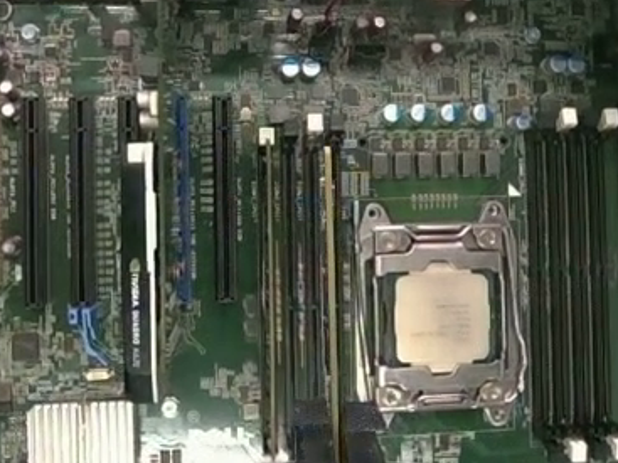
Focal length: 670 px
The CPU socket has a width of 7.5 cm.
